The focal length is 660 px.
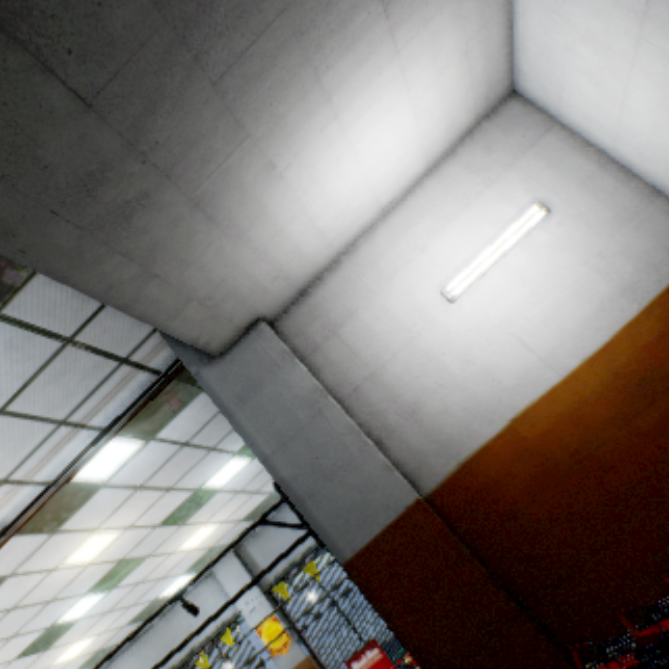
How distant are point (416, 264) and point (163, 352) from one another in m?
2.80

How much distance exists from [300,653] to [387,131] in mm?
12876

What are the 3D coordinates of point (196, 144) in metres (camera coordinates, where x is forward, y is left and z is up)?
(3.28, 0.71, 0.95)

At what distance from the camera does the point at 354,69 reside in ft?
12.3

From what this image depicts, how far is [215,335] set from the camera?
486cm

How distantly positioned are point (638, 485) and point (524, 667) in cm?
133

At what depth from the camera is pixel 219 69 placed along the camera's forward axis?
3038mm

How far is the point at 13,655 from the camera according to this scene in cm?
1030

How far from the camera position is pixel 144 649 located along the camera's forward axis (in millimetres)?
15397

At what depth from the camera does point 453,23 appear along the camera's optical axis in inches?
162

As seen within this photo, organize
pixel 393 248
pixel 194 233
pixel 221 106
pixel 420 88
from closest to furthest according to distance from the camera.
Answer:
pixel 221 106 → pixel 194 233 → pixel 420 88 → pixel 393 248

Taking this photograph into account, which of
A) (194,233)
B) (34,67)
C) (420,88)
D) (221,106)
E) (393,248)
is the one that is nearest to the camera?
(34,67)

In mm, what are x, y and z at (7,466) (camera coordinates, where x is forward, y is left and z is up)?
(6058, 3220, -1299)

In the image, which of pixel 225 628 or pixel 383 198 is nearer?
pixel 383 198

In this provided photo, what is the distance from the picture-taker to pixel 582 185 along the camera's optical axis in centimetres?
504

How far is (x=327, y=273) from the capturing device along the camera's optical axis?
211 inches

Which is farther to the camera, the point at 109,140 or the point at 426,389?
the point at 426,389

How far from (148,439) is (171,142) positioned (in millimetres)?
5375

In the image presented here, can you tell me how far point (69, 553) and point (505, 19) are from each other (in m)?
8.14

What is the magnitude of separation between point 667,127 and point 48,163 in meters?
3.49

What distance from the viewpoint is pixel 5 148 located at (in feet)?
8.21

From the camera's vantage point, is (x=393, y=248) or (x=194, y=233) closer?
(x=194, y=233)

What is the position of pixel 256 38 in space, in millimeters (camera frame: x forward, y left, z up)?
(3070, 379, 1361)
